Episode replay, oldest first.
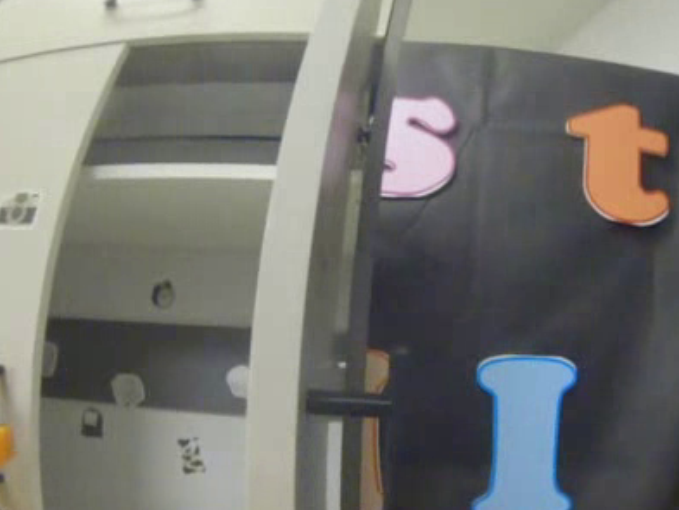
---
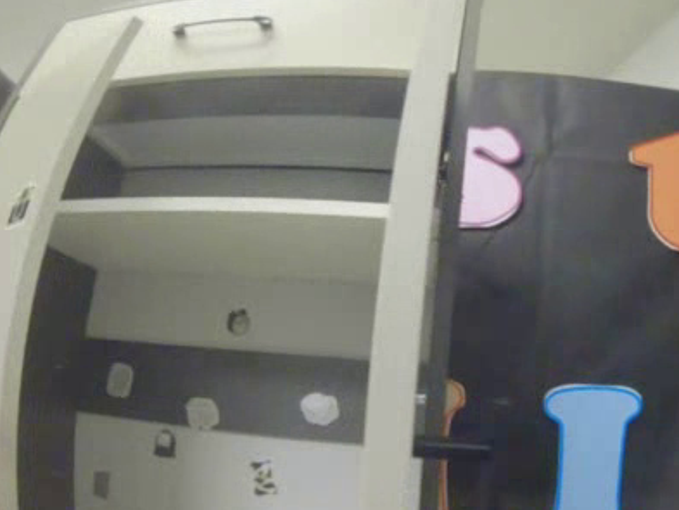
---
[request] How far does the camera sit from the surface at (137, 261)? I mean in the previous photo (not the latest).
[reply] The camera is 28.3 inches from the surface at (137, 261).
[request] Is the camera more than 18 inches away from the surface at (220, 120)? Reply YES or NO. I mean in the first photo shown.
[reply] YES
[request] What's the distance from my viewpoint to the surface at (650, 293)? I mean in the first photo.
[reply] Approximately 32.9 inches.
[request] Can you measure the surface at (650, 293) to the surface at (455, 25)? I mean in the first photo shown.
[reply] Estimated: 76.5 inches.
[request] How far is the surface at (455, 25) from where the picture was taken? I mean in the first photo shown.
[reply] Close to 90.9 inches.
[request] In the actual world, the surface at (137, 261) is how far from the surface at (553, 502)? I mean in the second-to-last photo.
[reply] It comes to 30.4 inches.
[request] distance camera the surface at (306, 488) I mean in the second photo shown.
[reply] 23.5 inches.
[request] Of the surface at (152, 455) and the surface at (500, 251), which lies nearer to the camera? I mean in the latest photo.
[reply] The surface at (152, 455) is closer.
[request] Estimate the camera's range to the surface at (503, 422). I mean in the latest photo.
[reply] Around 31.4 inches.
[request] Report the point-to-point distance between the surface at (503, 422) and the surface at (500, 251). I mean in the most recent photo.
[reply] That's roughly 12.7 inches.
